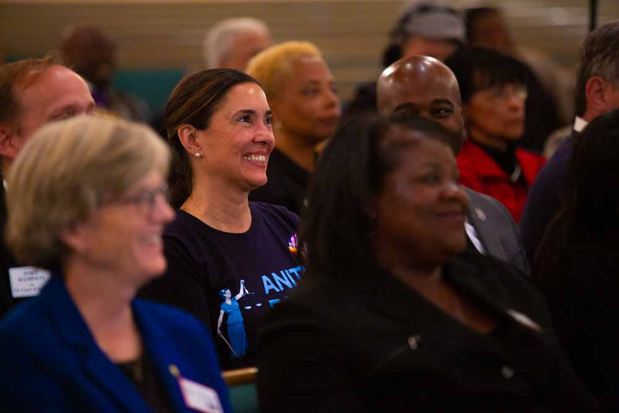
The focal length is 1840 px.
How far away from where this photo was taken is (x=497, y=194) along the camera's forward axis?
734cm

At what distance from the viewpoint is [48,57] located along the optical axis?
19.9 feet

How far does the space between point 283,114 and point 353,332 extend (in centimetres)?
443

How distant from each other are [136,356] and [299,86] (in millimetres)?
4553

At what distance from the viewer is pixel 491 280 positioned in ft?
14.1

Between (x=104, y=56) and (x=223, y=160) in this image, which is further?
(x=104, y=56)

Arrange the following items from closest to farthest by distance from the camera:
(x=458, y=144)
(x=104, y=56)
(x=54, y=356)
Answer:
1. (x=54, y=356)
2. (x=458, y=144)
3. (x=104, y=56)

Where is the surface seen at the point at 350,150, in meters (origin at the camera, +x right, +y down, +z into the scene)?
(0.09, -0.12, 3.97)

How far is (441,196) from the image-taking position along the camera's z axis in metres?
3.93

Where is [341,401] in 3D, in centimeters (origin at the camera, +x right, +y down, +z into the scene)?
(6, 39, 363)

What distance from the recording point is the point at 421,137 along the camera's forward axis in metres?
4.02

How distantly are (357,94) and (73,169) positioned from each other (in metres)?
6.19

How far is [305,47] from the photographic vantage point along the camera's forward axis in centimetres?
829

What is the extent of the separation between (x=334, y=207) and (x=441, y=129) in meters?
0.40

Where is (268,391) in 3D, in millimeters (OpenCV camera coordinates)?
(-84, 379, 3756)

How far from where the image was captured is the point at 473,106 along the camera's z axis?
297 inches

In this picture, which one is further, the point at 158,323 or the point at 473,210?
the point at 473,210

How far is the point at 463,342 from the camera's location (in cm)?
381

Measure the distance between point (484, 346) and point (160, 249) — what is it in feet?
2.46

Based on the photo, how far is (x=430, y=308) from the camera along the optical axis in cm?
385

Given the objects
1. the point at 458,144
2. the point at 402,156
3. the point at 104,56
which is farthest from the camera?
the point at 104,56

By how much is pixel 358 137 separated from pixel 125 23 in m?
13.7
